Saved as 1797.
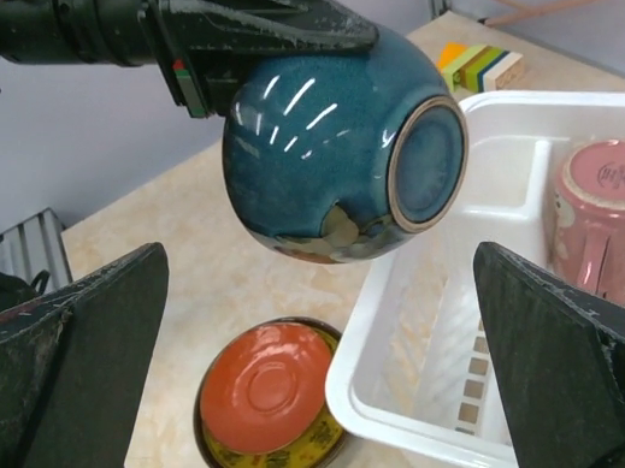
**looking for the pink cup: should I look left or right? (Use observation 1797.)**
right

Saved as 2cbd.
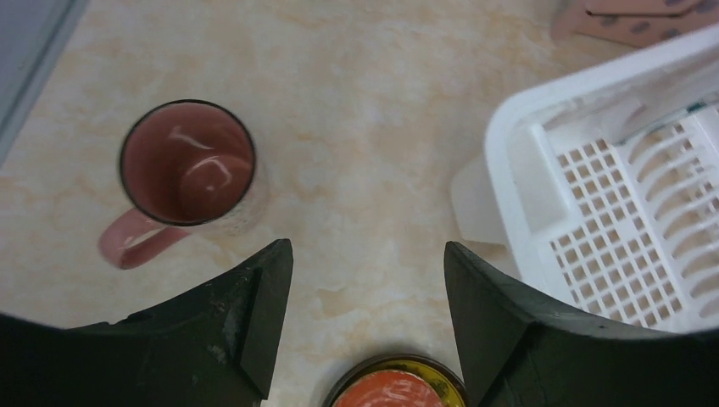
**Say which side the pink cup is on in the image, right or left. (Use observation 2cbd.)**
left

